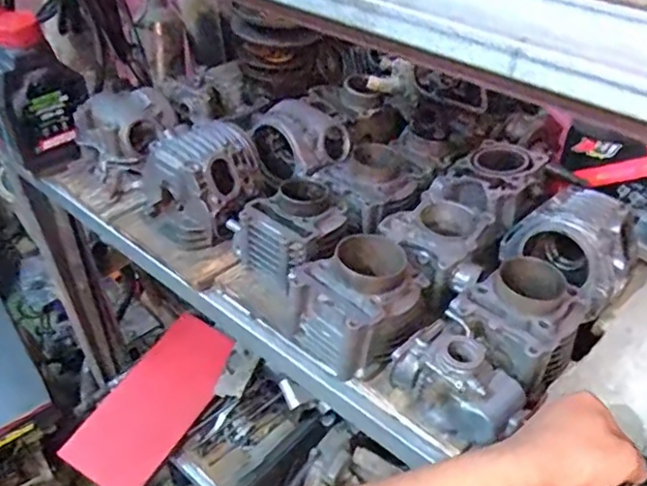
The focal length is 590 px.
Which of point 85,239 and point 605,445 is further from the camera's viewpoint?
point 85,239

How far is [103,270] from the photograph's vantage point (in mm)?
1158

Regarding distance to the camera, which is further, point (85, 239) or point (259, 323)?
point (85, 239)

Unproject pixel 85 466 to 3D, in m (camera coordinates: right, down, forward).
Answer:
(-0.460, 0.432, 1.139)

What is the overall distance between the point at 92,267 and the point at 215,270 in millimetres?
555

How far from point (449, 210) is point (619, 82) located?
0.45m

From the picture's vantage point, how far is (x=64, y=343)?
1.74 metres

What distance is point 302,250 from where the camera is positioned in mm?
622

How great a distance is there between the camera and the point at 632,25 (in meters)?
0.25

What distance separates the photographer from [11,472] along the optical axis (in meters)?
1.38

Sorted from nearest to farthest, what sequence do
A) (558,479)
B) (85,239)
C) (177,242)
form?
(558,479) < (177,242) < (85,239)

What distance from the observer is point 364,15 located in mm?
310

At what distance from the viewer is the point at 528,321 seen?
1.794 ft

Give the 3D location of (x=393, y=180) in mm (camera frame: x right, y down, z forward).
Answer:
(85, -75, 718)

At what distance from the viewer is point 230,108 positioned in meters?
0.85

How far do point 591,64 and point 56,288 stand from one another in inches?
78.48

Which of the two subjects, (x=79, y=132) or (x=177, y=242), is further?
(x=79, y=132)

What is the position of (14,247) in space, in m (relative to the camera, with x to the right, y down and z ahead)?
(-1.112, 0.018, 2.166)

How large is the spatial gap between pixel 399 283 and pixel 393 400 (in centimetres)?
11.2

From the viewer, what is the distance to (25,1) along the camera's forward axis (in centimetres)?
89.3

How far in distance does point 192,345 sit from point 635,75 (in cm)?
106.9

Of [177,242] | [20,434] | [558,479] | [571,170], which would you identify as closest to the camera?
[558,479]

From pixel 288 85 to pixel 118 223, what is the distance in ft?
1.17
